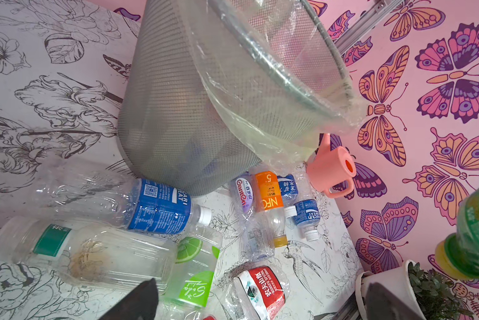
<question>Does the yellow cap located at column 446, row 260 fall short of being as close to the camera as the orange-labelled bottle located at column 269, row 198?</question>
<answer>No.</answer>
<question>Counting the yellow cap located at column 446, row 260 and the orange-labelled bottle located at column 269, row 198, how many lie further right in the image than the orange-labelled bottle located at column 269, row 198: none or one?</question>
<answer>One.</answer>
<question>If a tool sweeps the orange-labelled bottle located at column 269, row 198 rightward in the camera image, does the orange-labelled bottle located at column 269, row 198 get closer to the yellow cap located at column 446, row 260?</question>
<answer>Yes.</answer>
